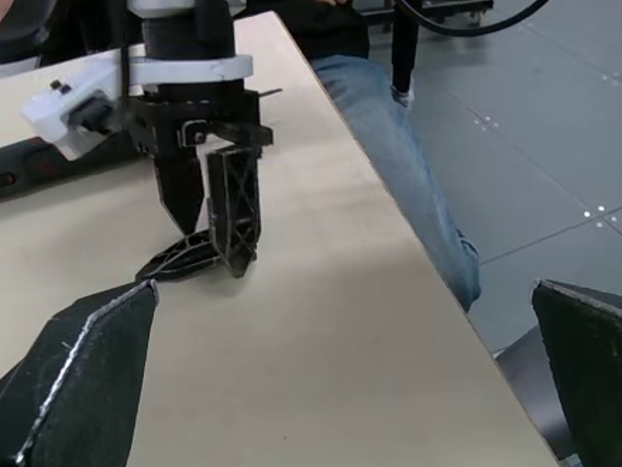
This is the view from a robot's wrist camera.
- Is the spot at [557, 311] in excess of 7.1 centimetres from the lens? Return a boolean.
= true
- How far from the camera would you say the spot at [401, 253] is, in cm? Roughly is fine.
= 34
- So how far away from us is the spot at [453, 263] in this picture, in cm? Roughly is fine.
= 68
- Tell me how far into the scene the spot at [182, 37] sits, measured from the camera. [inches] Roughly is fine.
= 12
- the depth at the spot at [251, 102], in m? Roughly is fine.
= 0.31
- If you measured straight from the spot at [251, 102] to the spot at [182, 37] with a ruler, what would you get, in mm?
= 49
